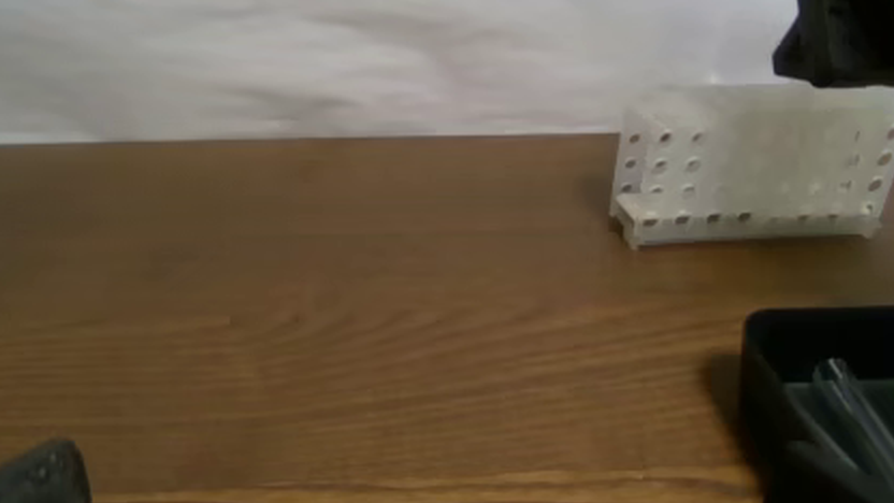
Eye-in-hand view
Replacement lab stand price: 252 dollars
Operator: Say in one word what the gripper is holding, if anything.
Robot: Nothing
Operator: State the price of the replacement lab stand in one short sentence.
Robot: The replacement lab stand costs 252 dollars.
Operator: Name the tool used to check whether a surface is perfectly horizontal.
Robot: A spirit level
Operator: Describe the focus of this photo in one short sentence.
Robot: The picture is somewhat soft and blurry.
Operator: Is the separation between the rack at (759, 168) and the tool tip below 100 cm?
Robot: yes
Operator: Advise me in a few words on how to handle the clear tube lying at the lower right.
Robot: Grip it gently; it may break
